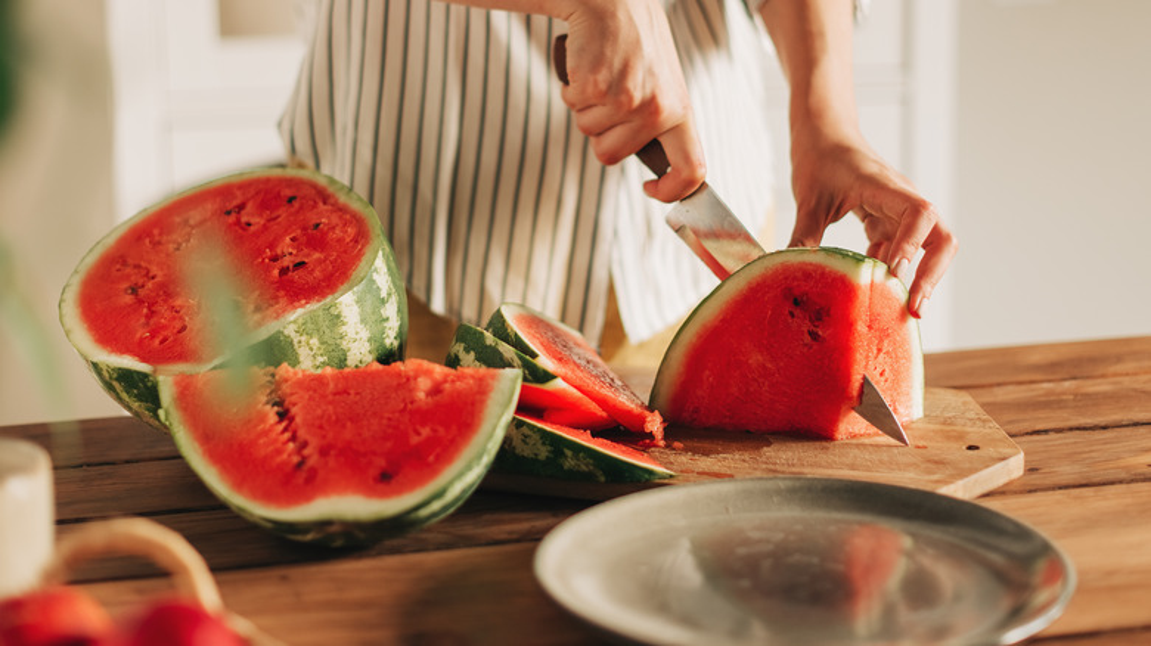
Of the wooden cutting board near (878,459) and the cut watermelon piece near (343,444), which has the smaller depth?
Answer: cut watermelon piece
